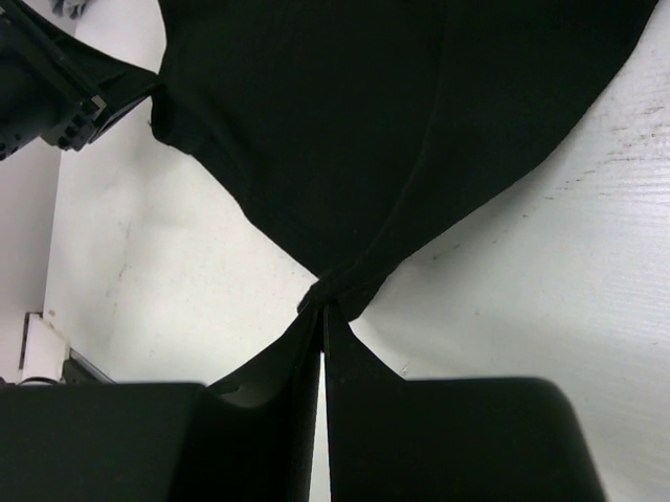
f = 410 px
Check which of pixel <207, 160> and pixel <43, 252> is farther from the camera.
Pixel <43, 252>.

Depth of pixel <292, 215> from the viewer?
26.6 cm.

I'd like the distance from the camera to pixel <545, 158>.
17.2 cm.

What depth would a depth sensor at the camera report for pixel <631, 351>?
14.9 cm.

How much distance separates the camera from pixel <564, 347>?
16.3 cm.

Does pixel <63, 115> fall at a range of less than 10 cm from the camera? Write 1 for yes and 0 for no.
0

